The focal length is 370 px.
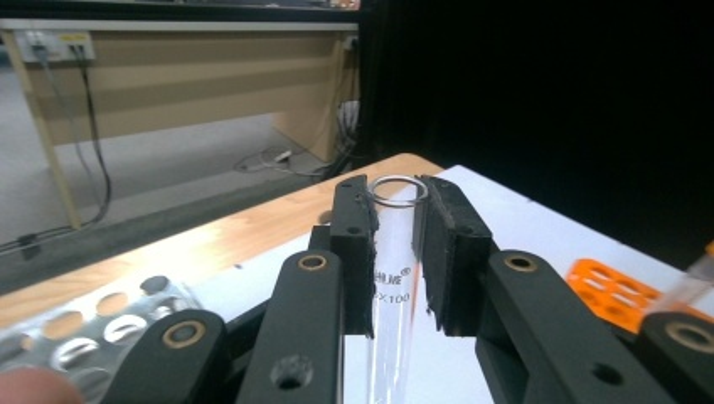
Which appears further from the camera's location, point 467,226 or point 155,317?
point 155,317

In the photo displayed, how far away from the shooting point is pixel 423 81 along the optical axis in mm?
1395

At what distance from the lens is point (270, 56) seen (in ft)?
5.058

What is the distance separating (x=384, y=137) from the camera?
5.036 feet

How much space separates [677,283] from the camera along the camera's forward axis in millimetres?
274

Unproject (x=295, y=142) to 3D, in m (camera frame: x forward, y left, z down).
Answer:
(2.184, 0.363, -0.357)

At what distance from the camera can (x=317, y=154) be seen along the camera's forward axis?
79.99 inches

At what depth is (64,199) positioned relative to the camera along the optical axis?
1.310 metres

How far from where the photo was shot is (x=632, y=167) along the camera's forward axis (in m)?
0.923

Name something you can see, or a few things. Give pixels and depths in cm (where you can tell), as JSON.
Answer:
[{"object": "metal rack", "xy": [79, 330], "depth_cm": 19.8}, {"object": "clear glass tube", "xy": [396, 278]}]

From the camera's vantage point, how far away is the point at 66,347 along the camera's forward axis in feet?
0.619

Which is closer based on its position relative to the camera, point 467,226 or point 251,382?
point 251,382

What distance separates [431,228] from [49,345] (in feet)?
0.698

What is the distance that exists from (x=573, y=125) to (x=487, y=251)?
112.1 cm

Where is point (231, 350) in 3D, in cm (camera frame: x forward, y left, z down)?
(6.4, 2.2, 2.6)

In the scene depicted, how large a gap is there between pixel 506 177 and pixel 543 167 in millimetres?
129

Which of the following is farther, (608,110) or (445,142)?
(445,142)

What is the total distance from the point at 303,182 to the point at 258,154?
391 mm
